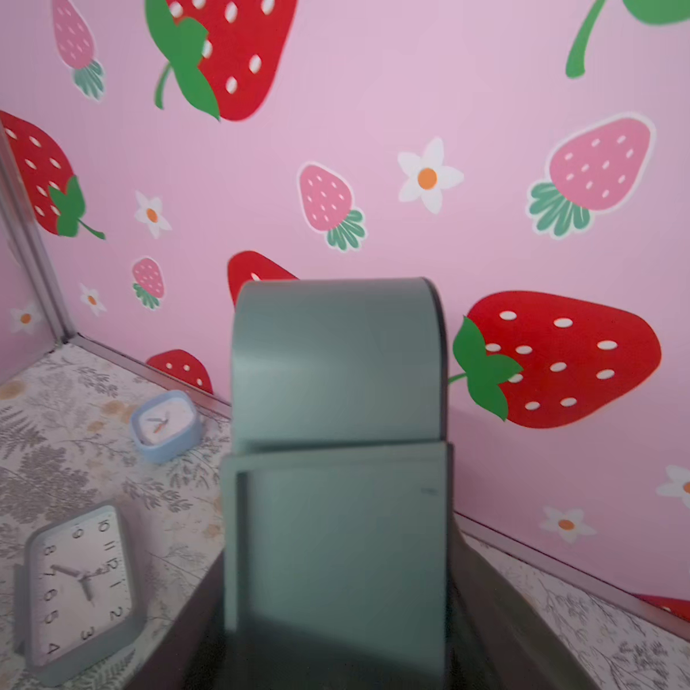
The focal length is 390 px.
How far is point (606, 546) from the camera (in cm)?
49.7
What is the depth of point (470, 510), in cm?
56.8
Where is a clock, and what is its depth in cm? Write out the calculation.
Pixel: (80, 614)
Edge pixels: (46, 525), (101, 659)
Size in the image = √((101 − 46)² + (659 − 525)²) = 145 px
Physical size ≈ 15.7 cm
Depth = focal length × physical size ÷ size in the image = 390 × 15.7 ÷ 145 = 42.2 cm
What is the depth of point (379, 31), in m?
0.33
